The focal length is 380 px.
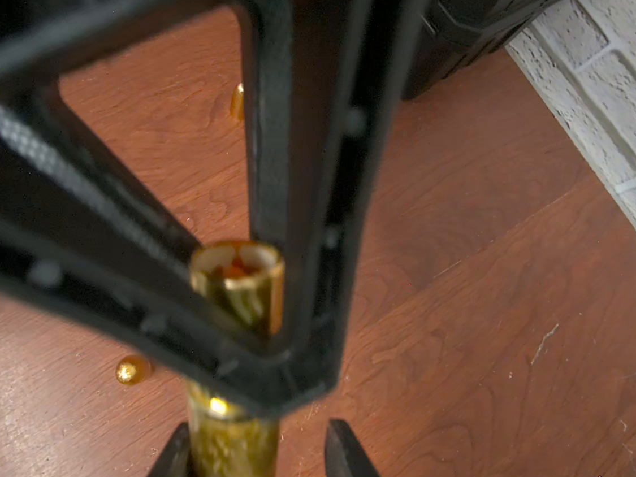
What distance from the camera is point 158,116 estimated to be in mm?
343

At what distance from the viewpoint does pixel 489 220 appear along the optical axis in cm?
42.1

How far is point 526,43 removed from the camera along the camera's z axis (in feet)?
1.662

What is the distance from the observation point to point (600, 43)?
458 millimetres

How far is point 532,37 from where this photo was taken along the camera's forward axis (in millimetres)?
504

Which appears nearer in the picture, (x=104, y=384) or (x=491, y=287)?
(x=104, y=384)

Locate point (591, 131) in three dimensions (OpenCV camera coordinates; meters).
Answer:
(0.320, -0.120, 0.499)

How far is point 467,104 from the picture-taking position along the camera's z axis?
45.5 cm

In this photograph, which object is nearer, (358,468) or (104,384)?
(358,468)

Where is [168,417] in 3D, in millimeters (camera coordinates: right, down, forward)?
(-117, 130, 285)

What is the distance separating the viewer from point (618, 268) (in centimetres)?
45.1

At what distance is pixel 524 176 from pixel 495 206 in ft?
0.182

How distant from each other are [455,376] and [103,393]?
29.9 cm

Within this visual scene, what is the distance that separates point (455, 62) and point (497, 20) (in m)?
0.065

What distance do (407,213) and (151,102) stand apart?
270 mm

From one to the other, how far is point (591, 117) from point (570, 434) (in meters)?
0.332

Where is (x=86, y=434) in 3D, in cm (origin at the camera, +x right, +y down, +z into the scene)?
(-17.3, 13.6, 26.6)

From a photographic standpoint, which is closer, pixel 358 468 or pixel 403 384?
pixel 358 468

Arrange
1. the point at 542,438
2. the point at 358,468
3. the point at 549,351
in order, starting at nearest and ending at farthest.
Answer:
the point at 358,468, the point at 542,438, the point at 549,351

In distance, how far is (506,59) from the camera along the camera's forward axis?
1.609 feet

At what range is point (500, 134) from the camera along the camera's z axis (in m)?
0.456

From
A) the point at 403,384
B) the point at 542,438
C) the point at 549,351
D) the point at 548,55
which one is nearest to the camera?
the point at 403,384

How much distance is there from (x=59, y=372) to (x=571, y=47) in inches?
24.01
